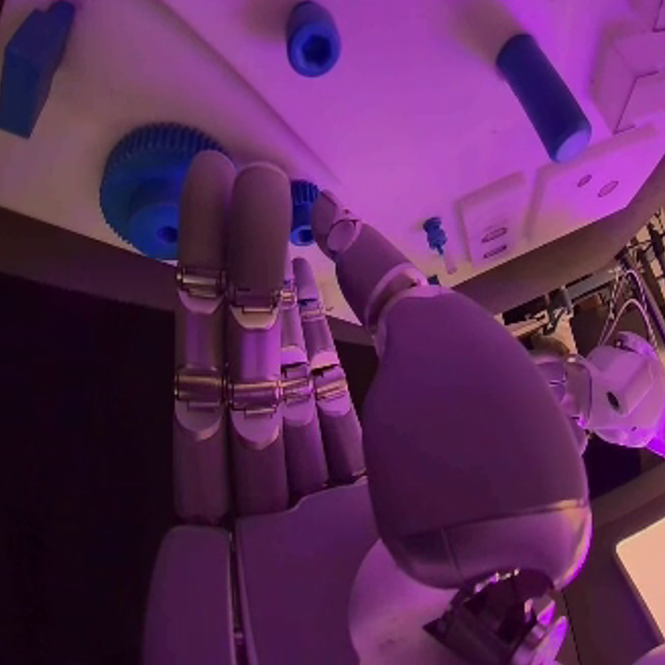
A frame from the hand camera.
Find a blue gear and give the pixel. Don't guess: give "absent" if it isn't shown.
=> x=139, y=192
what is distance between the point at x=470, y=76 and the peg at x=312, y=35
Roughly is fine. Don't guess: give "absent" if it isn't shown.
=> My estimate is 6 cm.
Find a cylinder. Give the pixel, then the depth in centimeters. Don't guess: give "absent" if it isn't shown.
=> x=546, y=98, 5 cm
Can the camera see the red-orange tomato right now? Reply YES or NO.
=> NO
